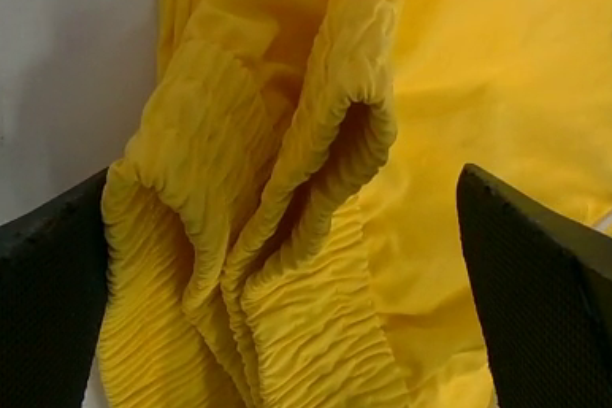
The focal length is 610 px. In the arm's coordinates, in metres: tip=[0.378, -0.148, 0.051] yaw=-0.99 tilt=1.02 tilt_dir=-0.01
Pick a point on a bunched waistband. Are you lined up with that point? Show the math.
Bunched waistband: at (290, 197)
Going straight down, the gripper lands at: (279, 190)
Gap right in the image ≈ -0.001 m
Gap up in the image ≈ -0.001 m
Image right, in the arm's axes = (cos(yaw), sin(yaw)) = (cos(-0.99), sin(-0.99)) = (0.549, -0.836)
Image up, in the arm's axes = (-sin(yaw), cos(yaw)) = (0.836, 0.549)
Move = gap right * image right + gap up * image up = -0.001 * (0.549, -0.836) + (-0.001) * (0.836, 0.549) = (-0.001, 0.000) m
Target = tip + move = (0.378, -0.148) + (-0.001, 0.000) = (0.377, -0.148) m
Distance to move = sqrt((-0.001)^2 + 0.000^2) = 0.001 m
Lined up (within 0.02 m)? 0.001 < 0.02, so yes
